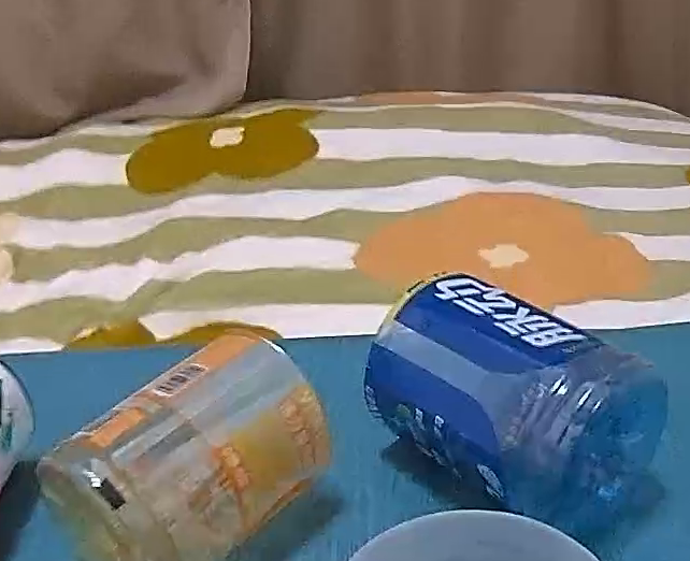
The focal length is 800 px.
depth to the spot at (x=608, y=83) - 1402 millimeters.
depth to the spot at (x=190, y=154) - 1048 millimeters.
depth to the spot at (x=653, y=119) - 1184 millimeters.
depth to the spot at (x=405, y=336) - 262 millimeters.
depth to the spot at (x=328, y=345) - 359 millimeters.
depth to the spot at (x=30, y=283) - 850 millimeters.
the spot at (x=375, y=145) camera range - 1025 millimeters.
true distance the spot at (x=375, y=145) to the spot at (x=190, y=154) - 242 millimeters.
